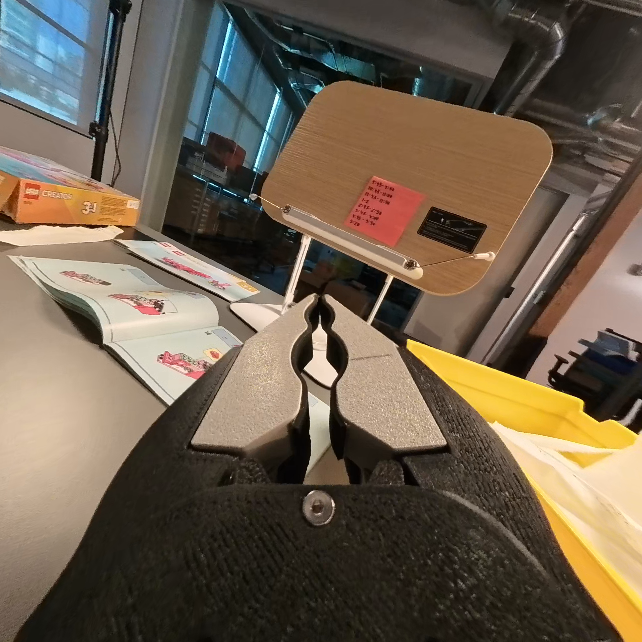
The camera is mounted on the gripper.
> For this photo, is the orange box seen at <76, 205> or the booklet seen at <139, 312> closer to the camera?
The booklet.
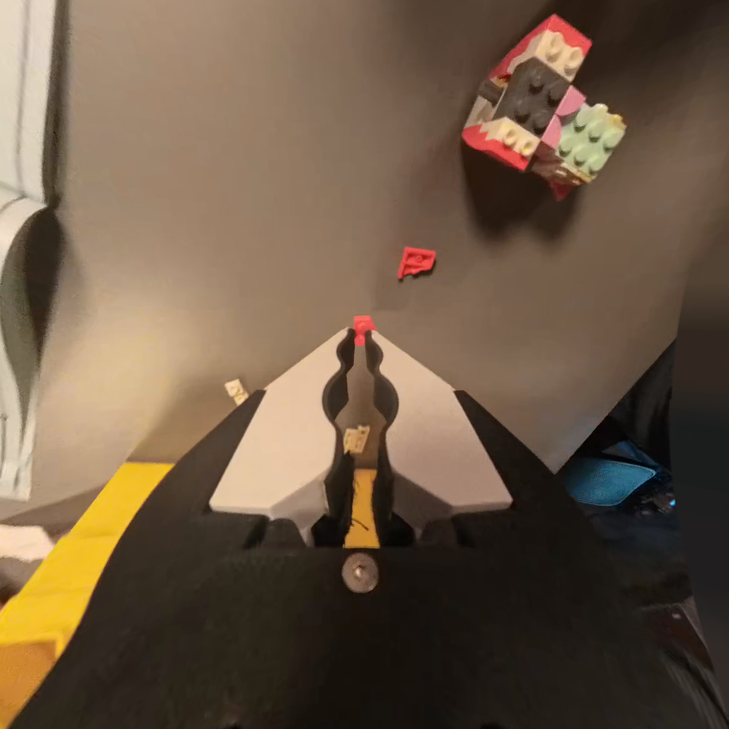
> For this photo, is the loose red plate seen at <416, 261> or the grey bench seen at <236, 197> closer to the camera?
The grey bench.
